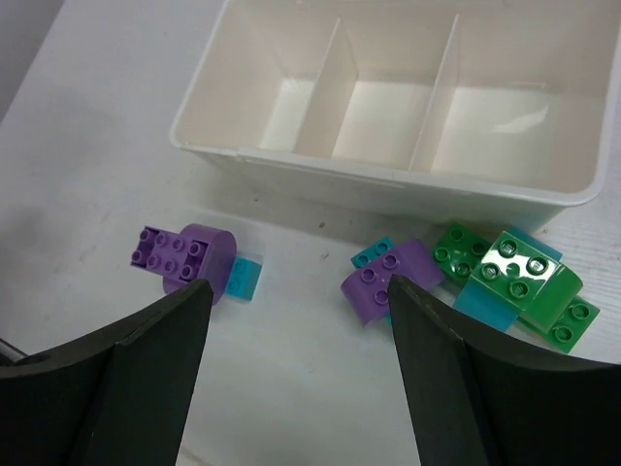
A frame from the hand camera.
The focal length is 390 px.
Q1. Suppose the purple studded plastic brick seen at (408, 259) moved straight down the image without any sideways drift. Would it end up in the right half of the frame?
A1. Yes

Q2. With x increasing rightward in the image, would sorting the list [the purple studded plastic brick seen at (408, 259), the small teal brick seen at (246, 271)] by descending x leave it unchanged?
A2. Yes

